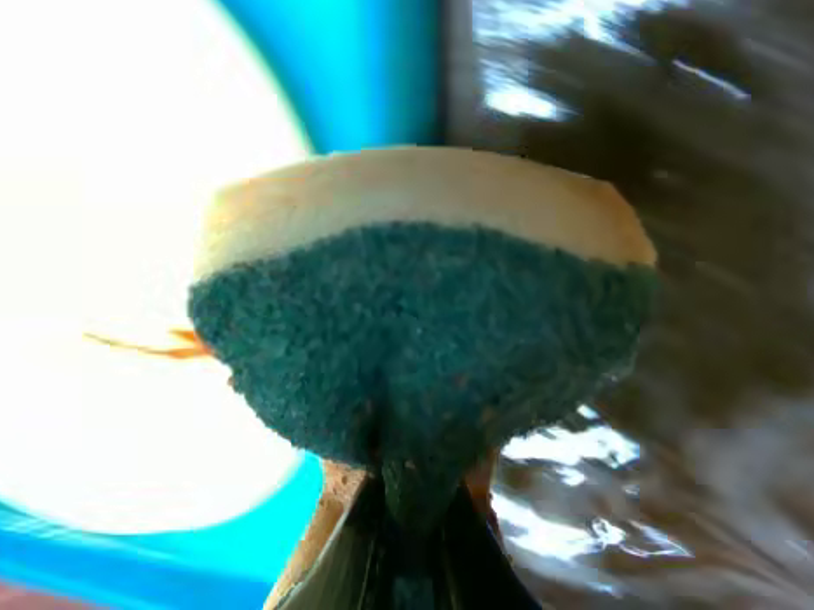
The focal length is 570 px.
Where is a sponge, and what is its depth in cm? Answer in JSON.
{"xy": [417, 332], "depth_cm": 7.4}
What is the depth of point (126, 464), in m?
0.209
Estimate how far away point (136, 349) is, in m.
0.188
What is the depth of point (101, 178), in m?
0.169
